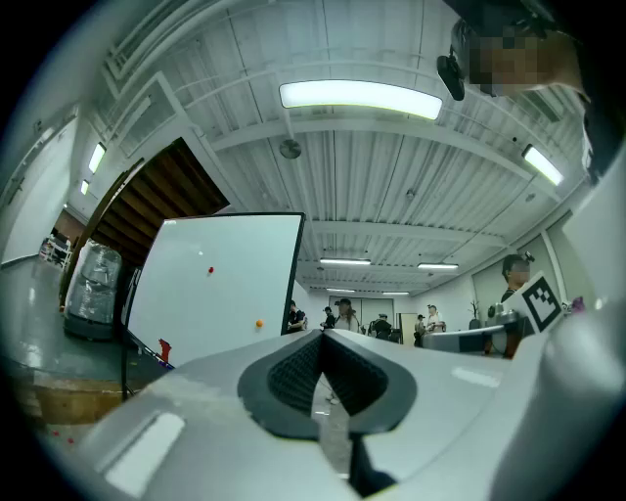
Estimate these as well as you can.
Give a pixel on the whiteboard, and its distance along the optical axis in meters.

(215,285), 0.60 m

Measure point (384,212) to point (247,207), straight line.

2.28 m.

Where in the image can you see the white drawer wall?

No white drawer wall in this image.

What's the depth to point (327,202)?

2.26 m.

